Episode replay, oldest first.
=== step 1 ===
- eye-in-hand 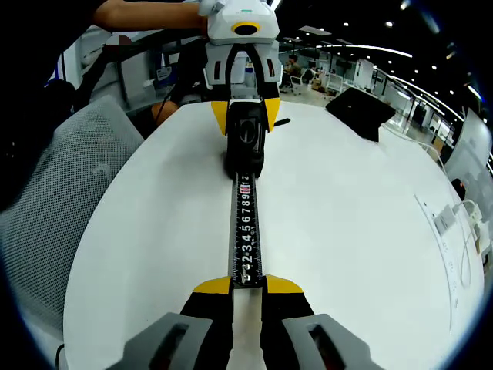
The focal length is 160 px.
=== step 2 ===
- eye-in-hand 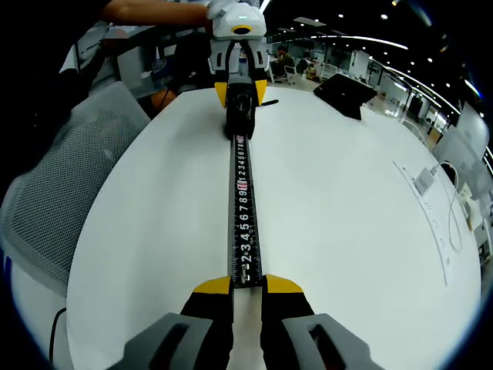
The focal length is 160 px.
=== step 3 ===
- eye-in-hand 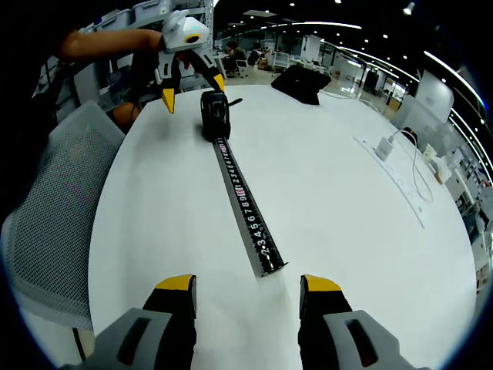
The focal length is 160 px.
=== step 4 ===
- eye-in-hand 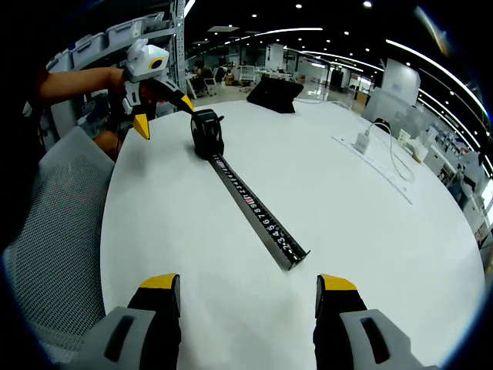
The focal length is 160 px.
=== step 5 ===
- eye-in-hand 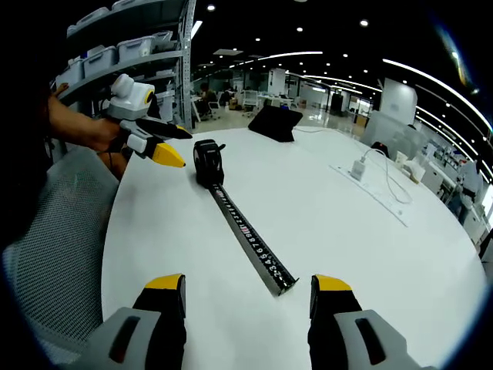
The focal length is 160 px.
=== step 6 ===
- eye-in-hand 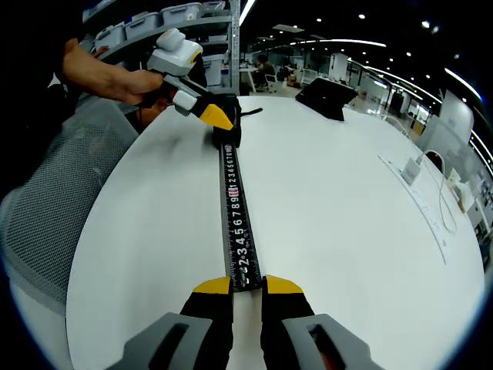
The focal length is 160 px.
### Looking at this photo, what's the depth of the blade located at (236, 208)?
16.2 centimetres

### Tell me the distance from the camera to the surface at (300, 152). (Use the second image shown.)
24.5 centimetres

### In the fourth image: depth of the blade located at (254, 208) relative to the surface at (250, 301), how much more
7.0 centimetres

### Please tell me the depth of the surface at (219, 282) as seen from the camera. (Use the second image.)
9.1 centimetres

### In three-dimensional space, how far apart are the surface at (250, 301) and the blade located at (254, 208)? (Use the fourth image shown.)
11.3 centimetres

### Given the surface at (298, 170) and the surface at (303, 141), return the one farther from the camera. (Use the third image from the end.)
the surface at (303, 141)

